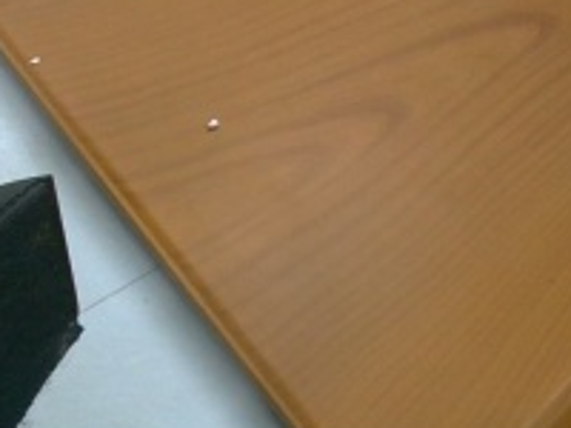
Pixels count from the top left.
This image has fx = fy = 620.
the point at (89,166) z distance from camera - 19 centimeters
the point at (284,215) z distance from camera - 21 centimeters
the point at (238,392) z distance from camera - 18 centimeters
the point at (301,166) z distance from camera - 22 centimeters
the point at (244,338) z distance from camera - 18 centimeters
